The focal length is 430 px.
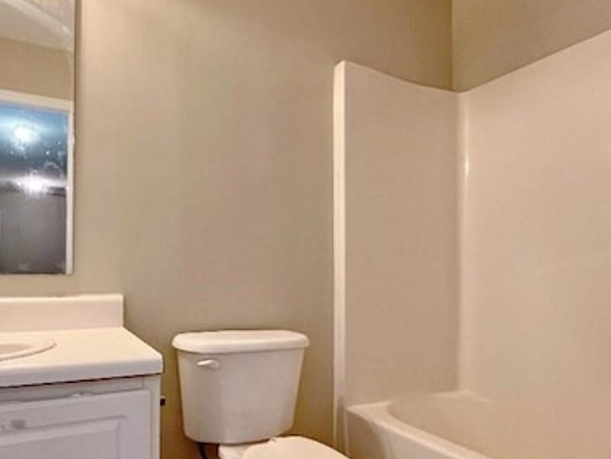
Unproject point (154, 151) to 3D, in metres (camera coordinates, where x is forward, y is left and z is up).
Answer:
(1.48, 0.53, 0.27)

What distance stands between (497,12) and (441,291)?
4.22 feet

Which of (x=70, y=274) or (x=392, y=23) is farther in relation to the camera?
(x=392, y=23)

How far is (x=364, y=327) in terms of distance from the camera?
1.86 meters

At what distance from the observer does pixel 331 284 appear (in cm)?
186

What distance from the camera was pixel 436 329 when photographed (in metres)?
2.09

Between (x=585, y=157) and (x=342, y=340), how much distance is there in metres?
1.14

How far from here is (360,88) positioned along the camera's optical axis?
196cm

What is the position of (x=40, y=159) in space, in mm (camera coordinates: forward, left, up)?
(1283, 837, 219)

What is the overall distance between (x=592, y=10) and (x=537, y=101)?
1.11 feet

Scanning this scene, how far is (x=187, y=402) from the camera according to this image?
1.35m

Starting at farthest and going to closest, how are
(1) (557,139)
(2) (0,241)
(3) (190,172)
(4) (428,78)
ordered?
(4) (428,78), (1) (557,139), (3) (190,172), (2) (0,241)

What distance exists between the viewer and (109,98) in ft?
4.63

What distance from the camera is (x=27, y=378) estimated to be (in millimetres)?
762

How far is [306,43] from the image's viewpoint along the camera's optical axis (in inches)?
74.3

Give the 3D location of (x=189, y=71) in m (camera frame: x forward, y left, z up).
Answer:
(1.58, 0.43, 0.56)

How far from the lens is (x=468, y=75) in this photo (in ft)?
7.64

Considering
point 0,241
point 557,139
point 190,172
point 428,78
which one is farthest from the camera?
point 428,78

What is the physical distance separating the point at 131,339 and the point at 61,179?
58 centimetres

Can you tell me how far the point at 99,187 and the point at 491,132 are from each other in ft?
5.63

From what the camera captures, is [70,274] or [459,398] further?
[459,398]

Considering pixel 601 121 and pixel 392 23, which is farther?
pixel 392 23

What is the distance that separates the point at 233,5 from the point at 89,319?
1.28 m
